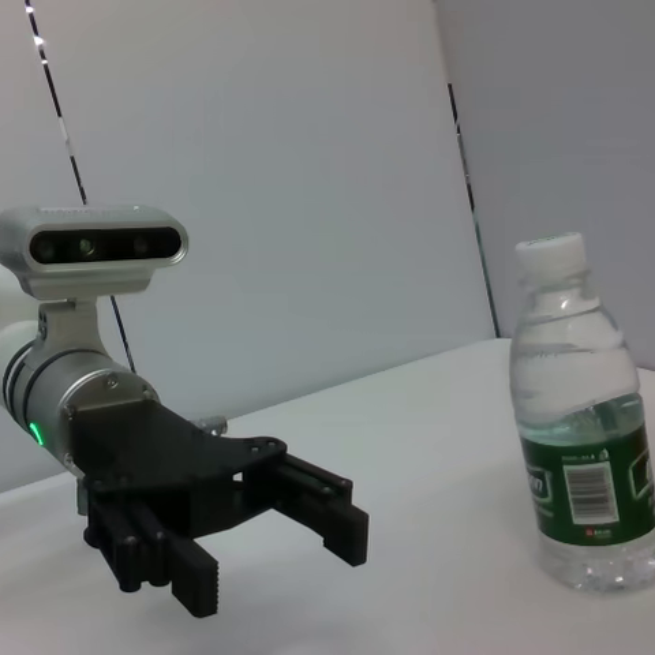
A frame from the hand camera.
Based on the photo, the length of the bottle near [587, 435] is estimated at 17.9 cm.
